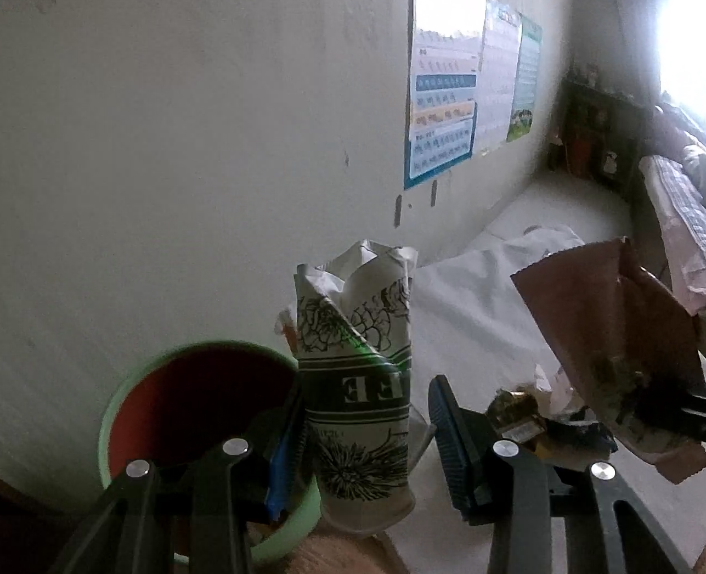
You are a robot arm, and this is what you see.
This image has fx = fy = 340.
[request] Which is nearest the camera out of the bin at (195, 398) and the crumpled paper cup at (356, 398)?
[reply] The crumpled paper cup
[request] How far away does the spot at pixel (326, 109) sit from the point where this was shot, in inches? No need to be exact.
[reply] Roughly 20 in
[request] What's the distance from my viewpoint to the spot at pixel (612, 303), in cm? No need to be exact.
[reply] Roughly 10 cm
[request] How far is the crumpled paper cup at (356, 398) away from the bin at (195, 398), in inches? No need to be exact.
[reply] Roughly 13 in
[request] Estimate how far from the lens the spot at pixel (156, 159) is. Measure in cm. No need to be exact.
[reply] Roughly 33 cm
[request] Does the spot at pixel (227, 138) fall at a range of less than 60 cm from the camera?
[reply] Yes
